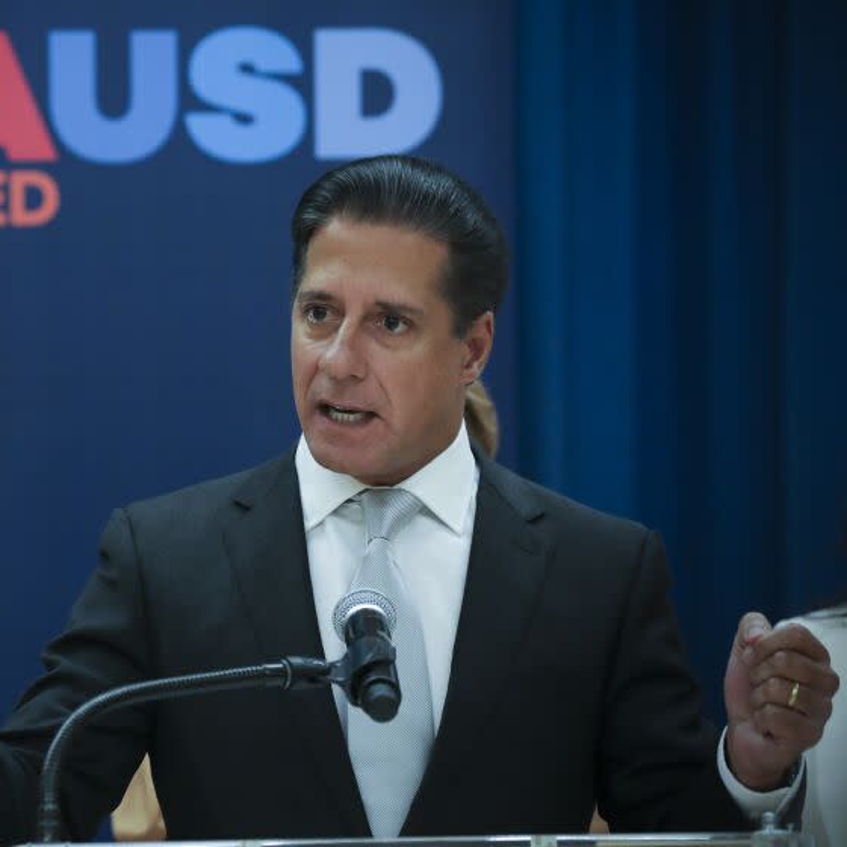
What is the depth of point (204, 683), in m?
4.772
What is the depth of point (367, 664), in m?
4.739
